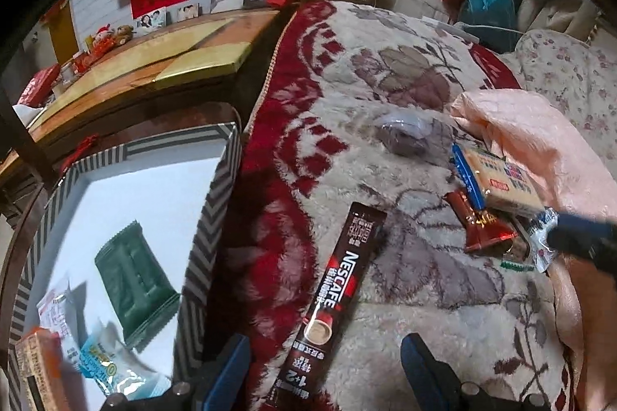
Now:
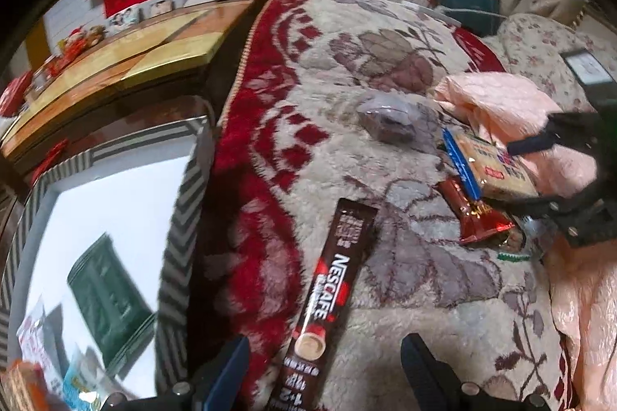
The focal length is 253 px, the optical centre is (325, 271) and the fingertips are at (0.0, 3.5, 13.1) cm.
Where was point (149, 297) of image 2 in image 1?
[173, 279]
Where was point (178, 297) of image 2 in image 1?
[202, 279]
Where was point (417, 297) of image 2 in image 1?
[420, 296]
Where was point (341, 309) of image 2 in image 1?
[349, 302]
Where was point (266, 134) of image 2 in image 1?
[290, 143]
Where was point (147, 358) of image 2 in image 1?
[167, 332]
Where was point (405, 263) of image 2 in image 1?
[410, 264]
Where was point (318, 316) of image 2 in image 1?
[327, 305]
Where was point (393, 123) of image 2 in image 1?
[407, 137]
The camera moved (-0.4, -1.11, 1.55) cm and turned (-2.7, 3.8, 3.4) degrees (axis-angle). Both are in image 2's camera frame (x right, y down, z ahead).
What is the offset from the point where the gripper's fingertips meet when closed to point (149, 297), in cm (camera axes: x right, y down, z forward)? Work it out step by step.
In image 1: (173, 279)
Lens distortion: too large to triangulate
Depth ≈ 12.8 cm
Right of the camera ≈ -10.9 cm
Down from the camera ≈ 1.6 cm
Offset = (right, down, depth) - fingertips = (-10.9, 1.6, 12.8) - (0.0, 3.5, 13.1) = (-10.9, -1.9, -0.3) cm
Would closing now pinch that exact spot? no
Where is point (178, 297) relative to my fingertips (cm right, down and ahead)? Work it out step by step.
In image 1: (202, 279)
Lens distortion: too large to triangulate
Depth ≈ 11.3 cm
Right of the camera ≈ -7.5 cm
Down from the camera ≈ 1.4 cm
Offset = (right, down, depth) - fingertips = (-7.5, 1.4, 11.3) - (0.0, 3.5, 13.1) = (-7.5, -2.1, -1.8) cm
Would closing now pinch that exact spot? no
